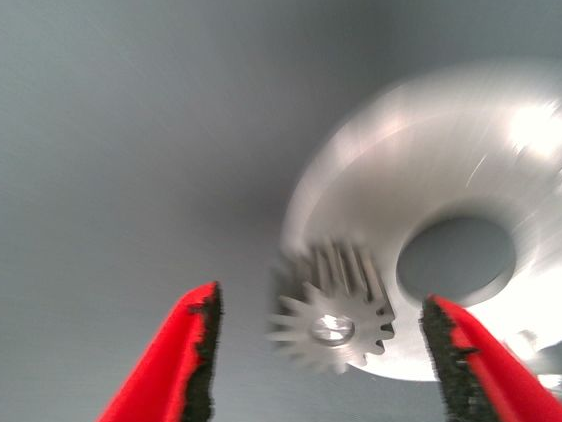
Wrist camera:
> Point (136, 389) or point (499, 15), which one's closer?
point (136, 389)
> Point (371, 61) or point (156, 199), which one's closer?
point (371, 61)
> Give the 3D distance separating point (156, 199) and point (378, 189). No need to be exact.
8 centimeters
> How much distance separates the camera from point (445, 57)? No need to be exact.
12 centimeters
